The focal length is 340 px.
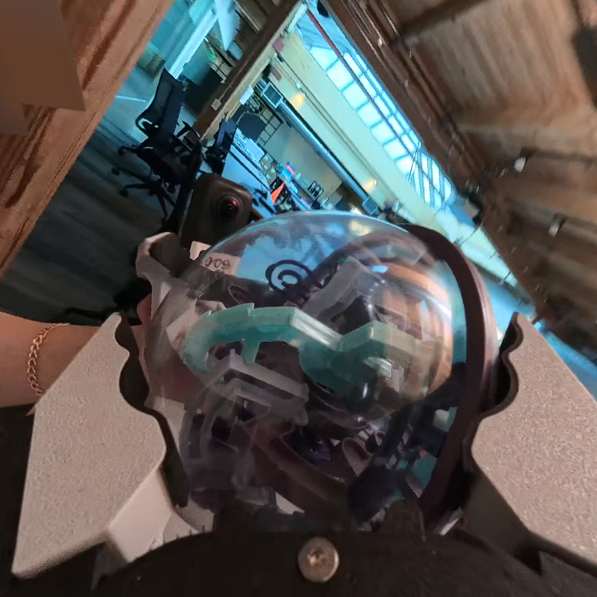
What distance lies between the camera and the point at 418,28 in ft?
13.245

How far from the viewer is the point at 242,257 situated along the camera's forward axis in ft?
0.463

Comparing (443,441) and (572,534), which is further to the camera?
(443,441)

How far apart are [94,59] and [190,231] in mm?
434

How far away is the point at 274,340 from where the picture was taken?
0.114 metres

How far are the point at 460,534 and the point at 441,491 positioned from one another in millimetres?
25

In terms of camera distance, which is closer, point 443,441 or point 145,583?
point 145,583

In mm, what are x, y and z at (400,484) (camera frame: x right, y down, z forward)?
(30, 55, 92)

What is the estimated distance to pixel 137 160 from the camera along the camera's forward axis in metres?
4.248

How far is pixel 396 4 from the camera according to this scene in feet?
14.364

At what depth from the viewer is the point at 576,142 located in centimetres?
350.7

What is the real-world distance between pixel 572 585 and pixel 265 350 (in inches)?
3.58

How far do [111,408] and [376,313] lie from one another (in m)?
0.080

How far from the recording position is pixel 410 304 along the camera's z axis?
0.112m

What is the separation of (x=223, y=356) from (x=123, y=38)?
633 millimetres

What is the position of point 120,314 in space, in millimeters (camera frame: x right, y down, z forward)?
(-60, 7, 119)

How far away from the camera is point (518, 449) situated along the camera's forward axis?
0.065m

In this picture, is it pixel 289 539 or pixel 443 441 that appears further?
pixel 443 441

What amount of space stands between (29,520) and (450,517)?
3.61 inches

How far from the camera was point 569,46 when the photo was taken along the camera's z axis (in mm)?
2841

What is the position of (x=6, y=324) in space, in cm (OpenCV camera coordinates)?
(-24.3, 2.5, 29.5)
